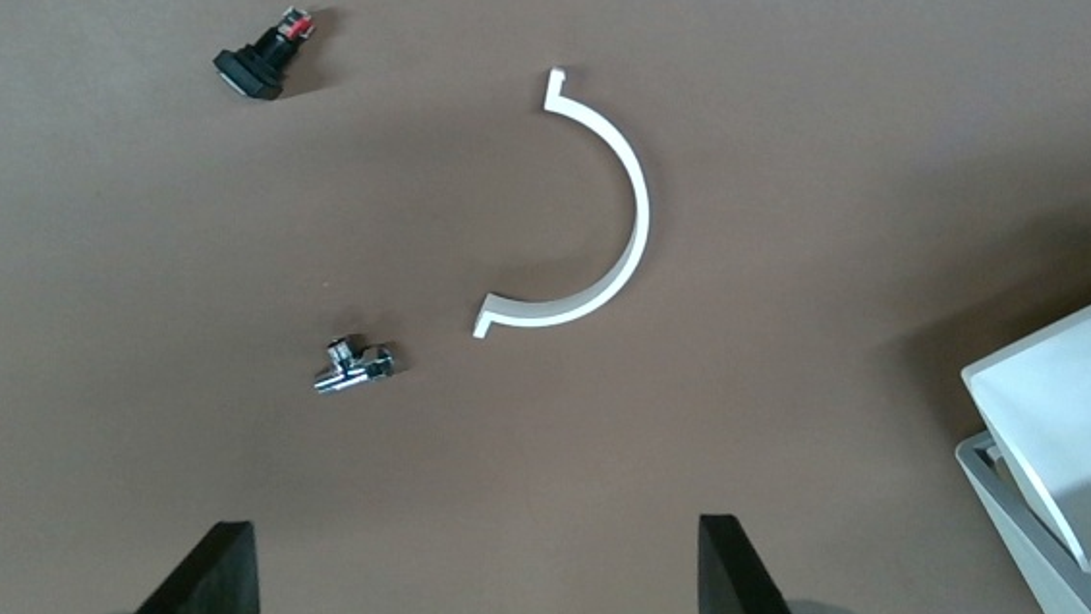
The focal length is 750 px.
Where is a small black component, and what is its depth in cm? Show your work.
Position in the image: (255, 68)
Opposite edges: (231, 85), (310, 36)
Span in the image = sqrt((310 - 231)**2 + (85 - 36)**2) = 93 px
Physical span ~ 6.1 cm
Depth = focal length * physical span / span in the image = 750 * 6.1 / 93 = 49.2 cm
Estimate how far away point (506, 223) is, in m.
0.524
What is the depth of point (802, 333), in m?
0.535
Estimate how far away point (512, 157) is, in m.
0.509
